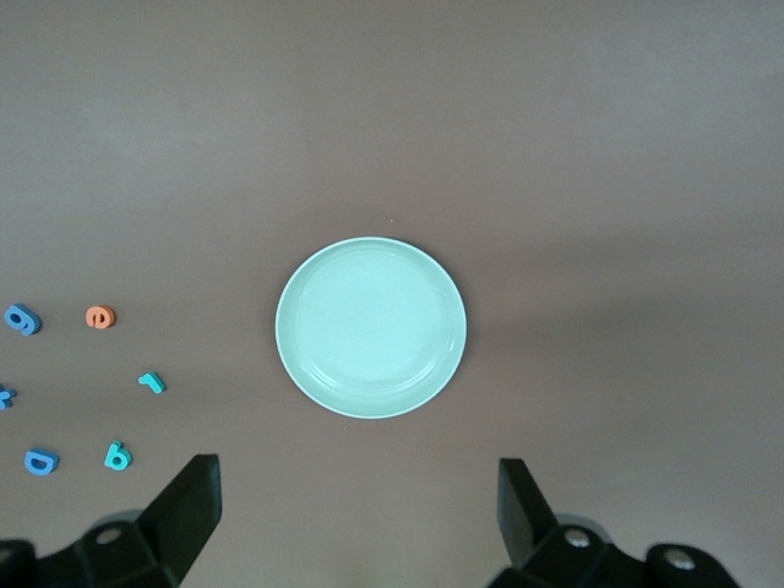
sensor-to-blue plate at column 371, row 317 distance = 20.1 inches
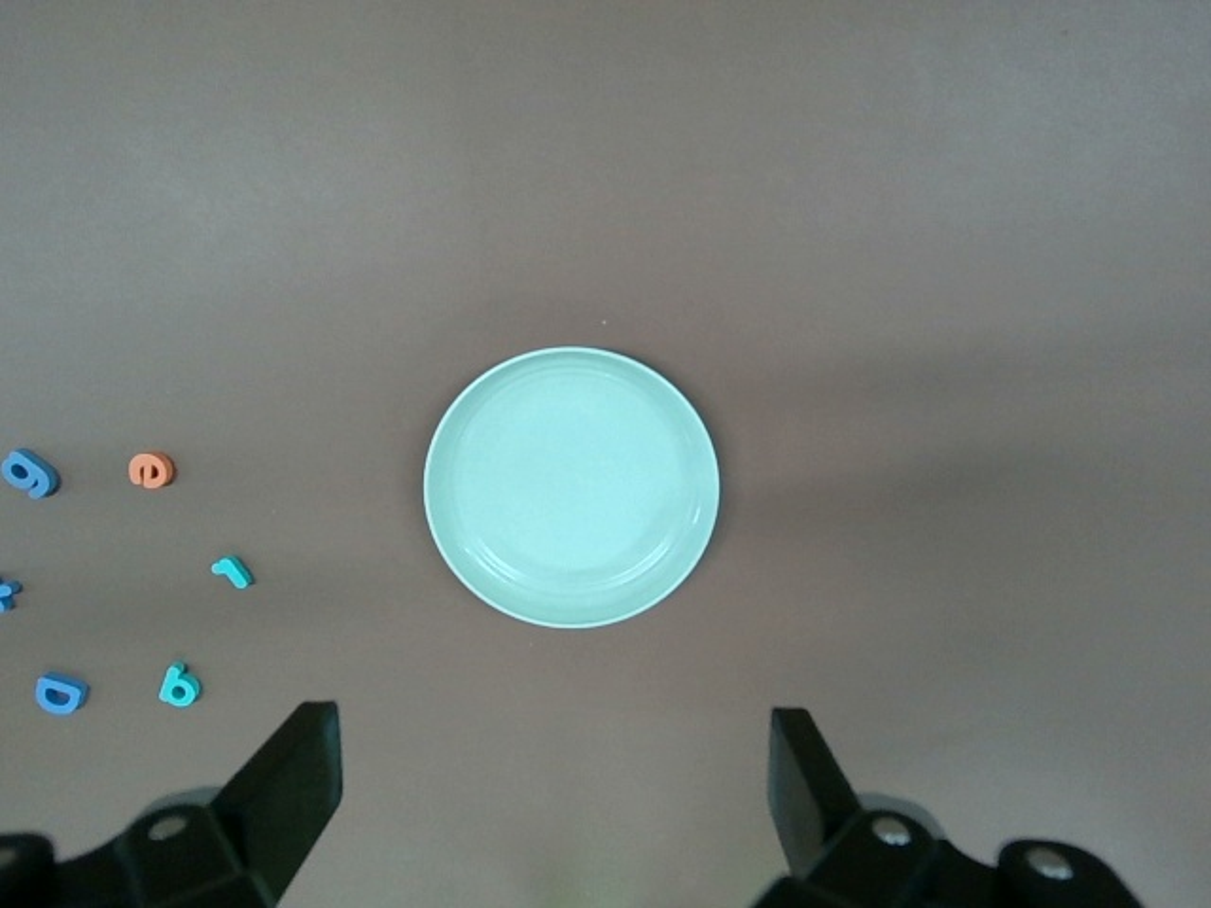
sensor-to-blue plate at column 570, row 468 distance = 20.0 inches
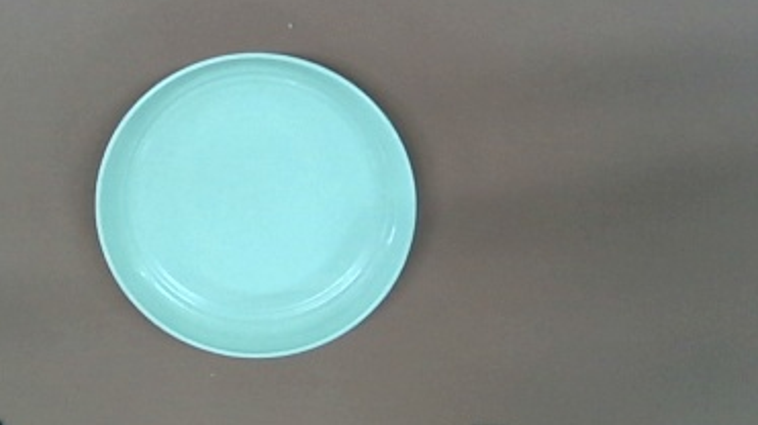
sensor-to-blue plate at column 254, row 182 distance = 20.0 inches
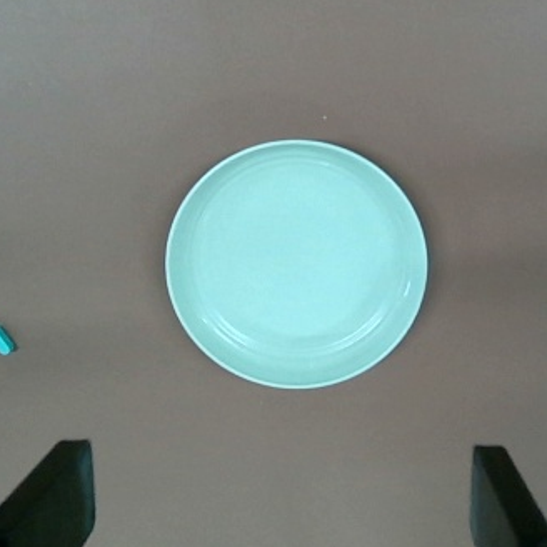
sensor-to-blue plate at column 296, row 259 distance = 20.0 inches
